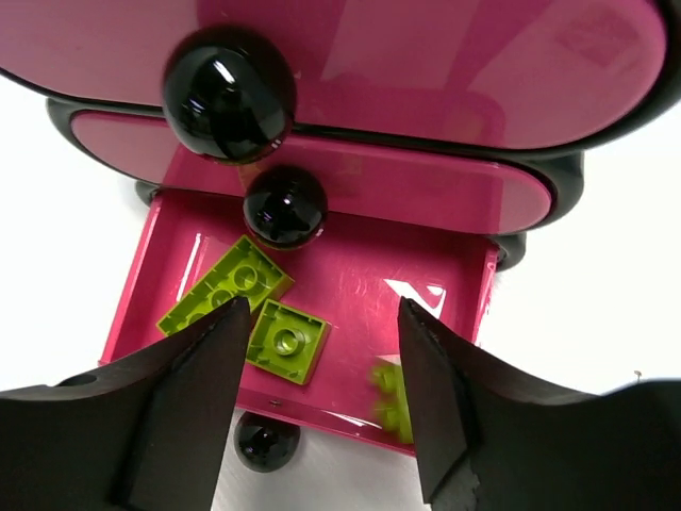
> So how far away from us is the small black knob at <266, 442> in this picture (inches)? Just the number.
7.2
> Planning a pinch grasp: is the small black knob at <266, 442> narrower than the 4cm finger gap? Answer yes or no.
Yes
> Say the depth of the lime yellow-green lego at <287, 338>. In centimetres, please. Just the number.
20.3
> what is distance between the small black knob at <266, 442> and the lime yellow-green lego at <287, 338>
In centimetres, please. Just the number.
4.7
